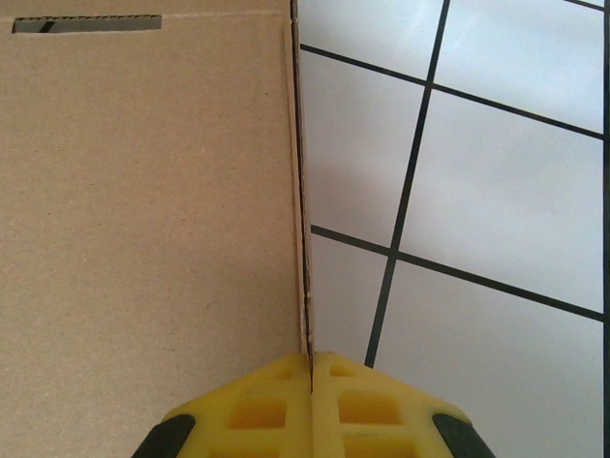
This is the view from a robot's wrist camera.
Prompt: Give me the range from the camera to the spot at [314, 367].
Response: 81 mm or so.

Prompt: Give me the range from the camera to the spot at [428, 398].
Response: 68 mm or so.

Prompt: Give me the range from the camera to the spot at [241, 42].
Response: 169 mm or so.

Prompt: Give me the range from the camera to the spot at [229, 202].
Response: 148 mm or so.

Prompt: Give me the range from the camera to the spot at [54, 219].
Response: 145 mm or so.

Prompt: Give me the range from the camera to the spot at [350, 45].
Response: 212 mm or so.

